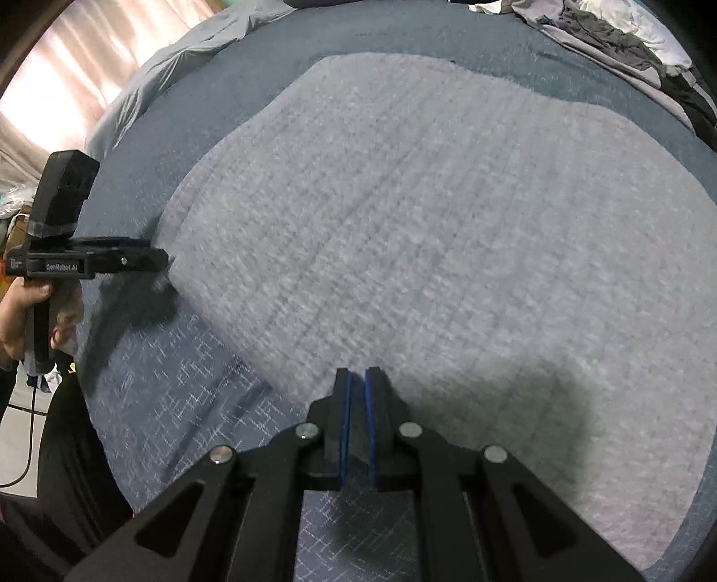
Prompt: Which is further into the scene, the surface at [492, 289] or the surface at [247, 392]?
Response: The surface at [247, 392].

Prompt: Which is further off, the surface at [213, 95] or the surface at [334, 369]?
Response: The surface at [213, 95].

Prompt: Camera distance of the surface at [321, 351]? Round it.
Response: 0.13 metres.

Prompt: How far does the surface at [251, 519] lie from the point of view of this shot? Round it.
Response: 0.04 metres.

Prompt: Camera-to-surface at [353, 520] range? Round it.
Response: 0.11 metres.

